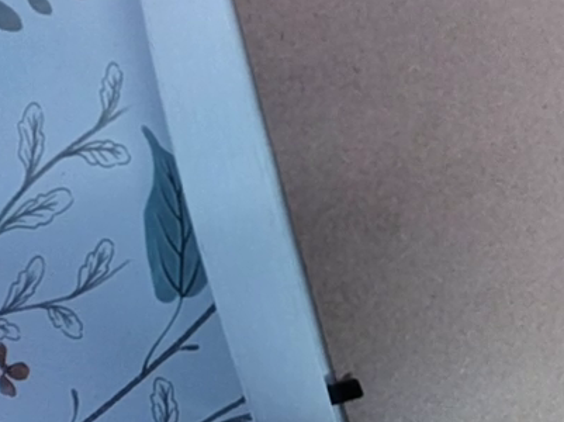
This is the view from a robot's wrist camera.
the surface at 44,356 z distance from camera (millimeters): 91
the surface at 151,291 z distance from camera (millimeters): 95
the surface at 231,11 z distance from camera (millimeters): 84
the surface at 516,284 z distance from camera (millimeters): 95
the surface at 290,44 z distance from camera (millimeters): 92
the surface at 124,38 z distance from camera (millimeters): 95
